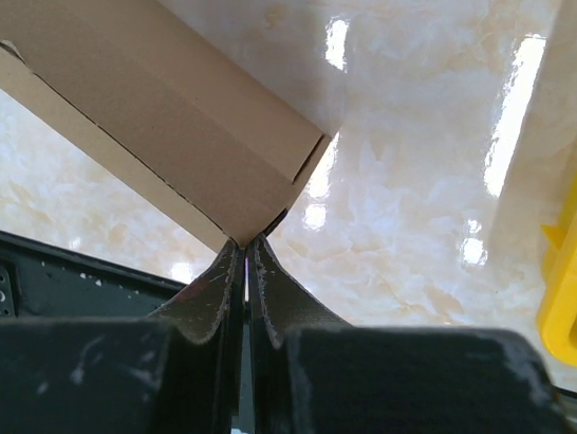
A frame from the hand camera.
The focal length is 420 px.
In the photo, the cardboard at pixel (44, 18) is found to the left of the gripper.
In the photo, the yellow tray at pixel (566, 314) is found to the right of the gripper.
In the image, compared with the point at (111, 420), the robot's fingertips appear higher.
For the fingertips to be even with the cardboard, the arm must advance 66 mm.
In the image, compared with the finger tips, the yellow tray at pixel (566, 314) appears lower.
